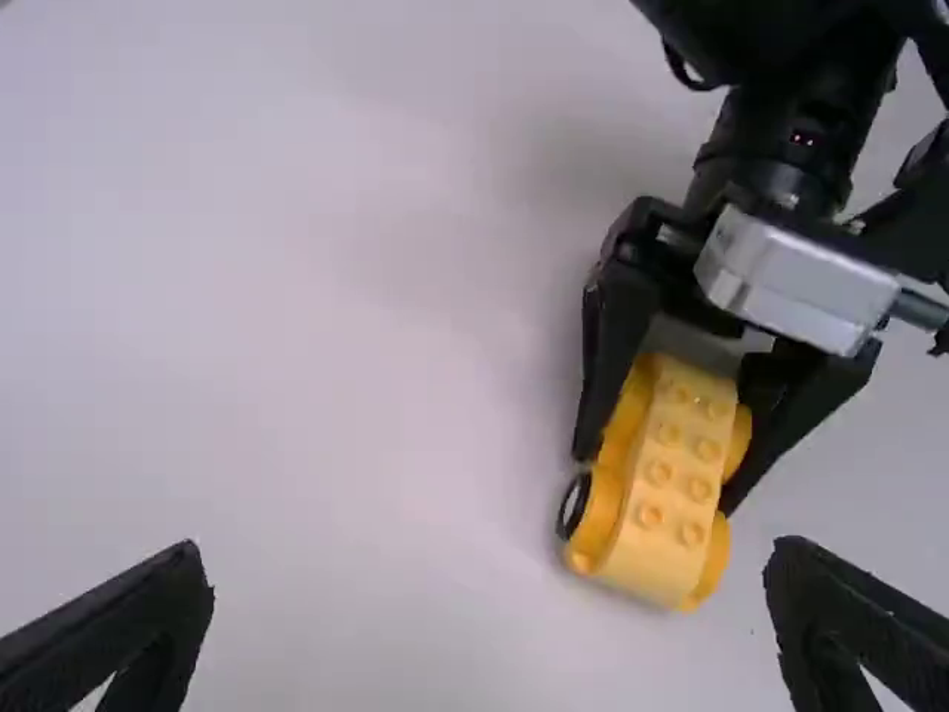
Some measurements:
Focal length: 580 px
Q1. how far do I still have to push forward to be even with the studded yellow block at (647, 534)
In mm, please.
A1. 85 mm forward.

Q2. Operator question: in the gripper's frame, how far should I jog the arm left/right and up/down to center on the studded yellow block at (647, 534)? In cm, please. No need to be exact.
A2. Move the gripper 6 cm right and 7 cm down.

